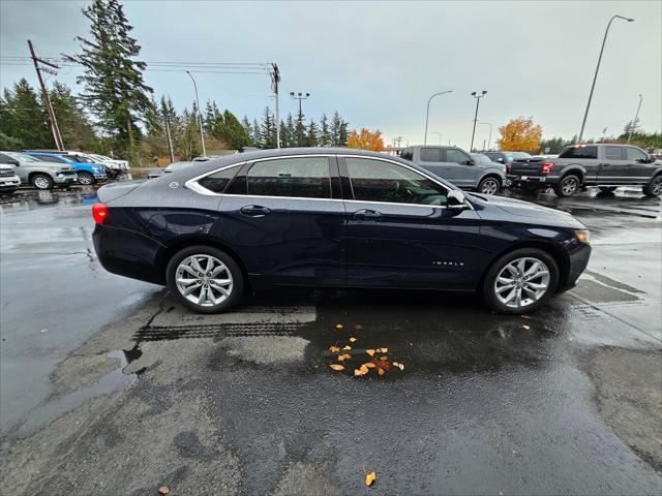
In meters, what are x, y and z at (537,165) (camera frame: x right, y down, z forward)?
(8.32, -3.32, 12.68)

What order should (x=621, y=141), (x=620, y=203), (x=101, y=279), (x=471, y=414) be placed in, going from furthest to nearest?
1. (x=621, y=141)
2. (x=620, y=203)
3. (x=101, y=279)
4. (x=471, y=414)

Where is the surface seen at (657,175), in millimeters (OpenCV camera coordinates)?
(13614, -3042, 13117)

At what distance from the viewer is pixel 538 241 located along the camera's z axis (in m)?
3.31

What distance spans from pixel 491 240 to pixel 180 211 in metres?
3.16

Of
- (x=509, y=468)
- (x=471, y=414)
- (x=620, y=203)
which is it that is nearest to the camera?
(x=509, y=468)

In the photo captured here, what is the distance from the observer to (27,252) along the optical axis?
217 inches

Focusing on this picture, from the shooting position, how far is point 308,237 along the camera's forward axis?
3.16 meters

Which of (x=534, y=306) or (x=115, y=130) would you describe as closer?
(x=534, y=306)

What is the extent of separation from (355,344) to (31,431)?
2.32 m

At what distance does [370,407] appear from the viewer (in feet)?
7.22

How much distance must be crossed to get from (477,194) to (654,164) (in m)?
14.7

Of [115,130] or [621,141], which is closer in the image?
[115,130]

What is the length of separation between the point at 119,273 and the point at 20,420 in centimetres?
152

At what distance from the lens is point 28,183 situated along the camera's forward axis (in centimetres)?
1498

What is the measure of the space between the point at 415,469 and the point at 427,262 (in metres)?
1.92

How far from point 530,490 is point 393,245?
205cm

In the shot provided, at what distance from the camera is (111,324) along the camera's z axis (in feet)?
10.6

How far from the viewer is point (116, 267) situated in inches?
130

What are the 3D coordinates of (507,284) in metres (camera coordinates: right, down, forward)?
(1.91, 0.40, 3.41)

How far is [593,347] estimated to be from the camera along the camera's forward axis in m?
2.99

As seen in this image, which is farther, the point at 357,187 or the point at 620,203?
the point at 620,203

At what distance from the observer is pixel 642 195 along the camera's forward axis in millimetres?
14430
